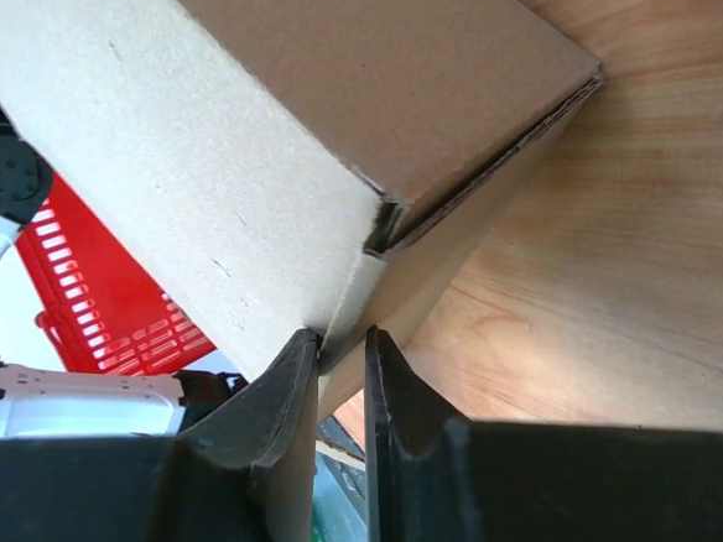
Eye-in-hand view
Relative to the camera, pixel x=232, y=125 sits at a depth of 11.0 cm.
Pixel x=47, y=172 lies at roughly 44.0 cm from the camera.
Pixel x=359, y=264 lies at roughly 10.1 cm from the camera.
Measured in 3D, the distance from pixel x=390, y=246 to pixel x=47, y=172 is 44.7 cm.
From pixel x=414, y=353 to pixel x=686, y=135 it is 17.0 cm.
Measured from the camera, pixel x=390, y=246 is 9.6 cm away.
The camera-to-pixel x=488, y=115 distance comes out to 9.4 cm.
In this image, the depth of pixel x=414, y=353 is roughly 24.8 cm.
